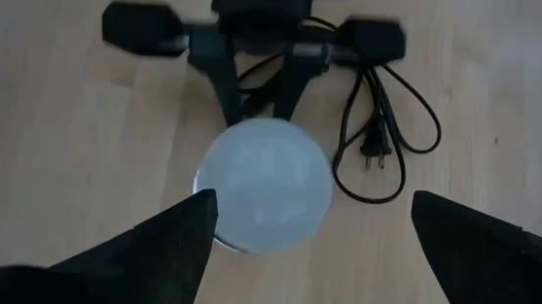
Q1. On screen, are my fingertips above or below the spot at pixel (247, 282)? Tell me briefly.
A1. The fingertips appear above the spot at pixel (247, 282) in the photo.

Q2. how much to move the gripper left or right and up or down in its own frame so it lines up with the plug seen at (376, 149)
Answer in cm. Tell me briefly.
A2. Move the gripper 7.2 centimeters right and 4.8 centimeters down.

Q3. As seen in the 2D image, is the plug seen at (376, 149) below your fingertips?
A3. No.

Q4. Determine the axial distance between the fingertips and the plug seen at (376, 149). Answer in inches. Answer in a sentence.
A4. To be level with the plug seen at (376, 149), the gripper must still advance 6.9 inches.

